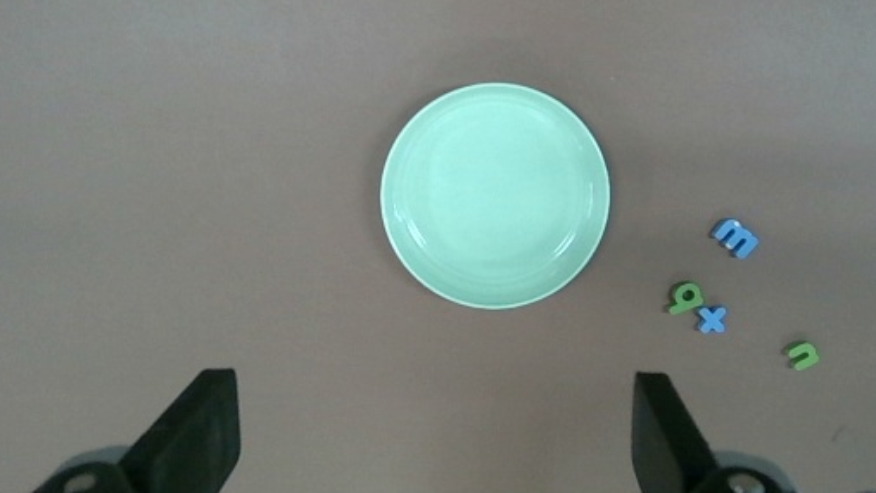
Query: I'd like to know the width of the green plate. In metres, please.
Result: around 0.199 m
